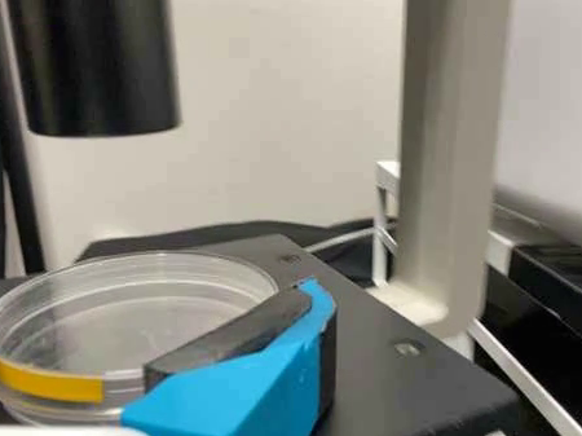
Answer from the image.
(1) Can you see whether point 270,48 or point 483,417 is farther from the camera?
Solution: point 270,48
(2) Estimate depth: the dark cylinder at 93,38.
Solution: approximately 0.157m
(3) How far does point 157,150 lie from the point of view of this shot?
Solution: approximately 0.935m
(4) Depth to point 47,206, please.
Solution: approximately 0.931m
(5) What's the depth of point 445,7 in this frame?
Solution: approximately 0.222m
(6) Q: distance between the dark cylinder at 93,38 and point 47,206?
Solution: approximately 0.842m
